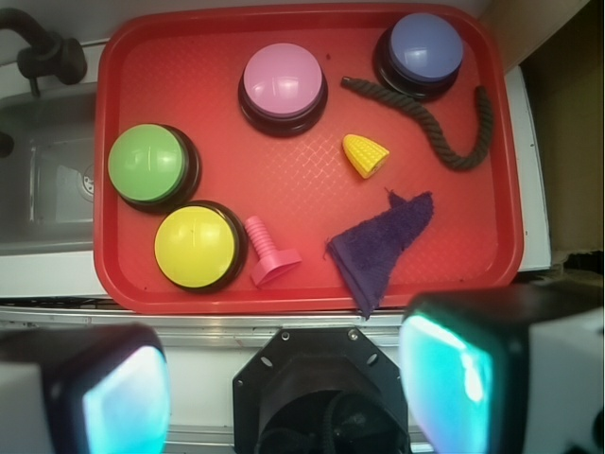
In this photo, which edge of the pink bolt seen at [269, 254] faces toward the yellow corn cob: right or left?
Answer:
right
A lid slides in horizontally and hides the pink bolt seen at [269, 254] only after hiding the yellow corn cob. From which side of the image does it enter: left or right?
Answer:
right
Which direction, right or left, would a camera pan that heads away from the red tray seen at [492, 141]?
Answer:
left
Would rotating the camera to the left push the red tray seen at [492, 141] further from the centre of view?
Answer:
yes
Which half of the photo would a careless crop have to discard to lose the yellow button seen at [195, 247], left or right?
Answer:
left
